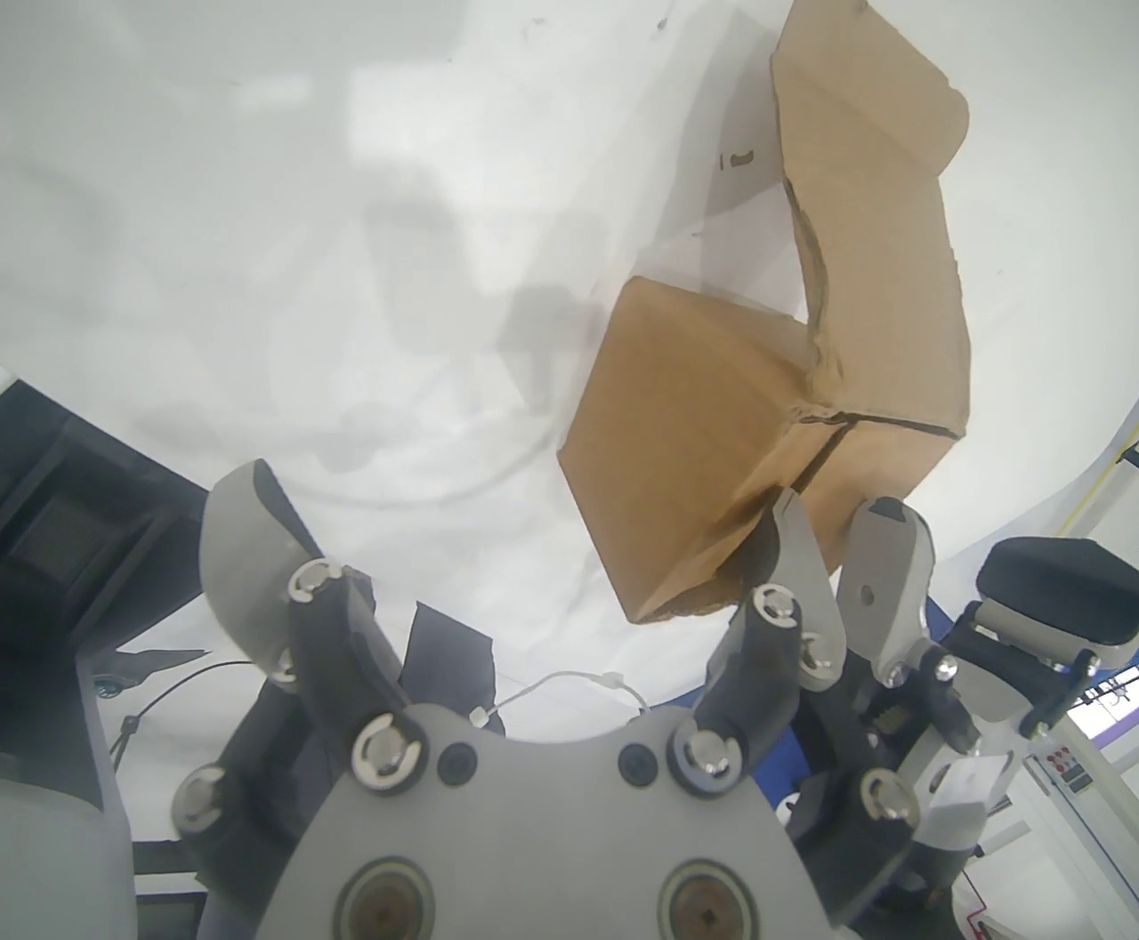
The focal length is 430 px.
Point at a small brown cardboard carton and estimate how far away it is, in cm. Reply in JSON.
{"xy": [709, 402], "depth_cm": 10.9}
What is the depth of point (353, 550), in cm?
19.2
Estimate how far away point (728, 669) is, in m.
0.075
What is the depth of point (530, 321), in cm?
14.2
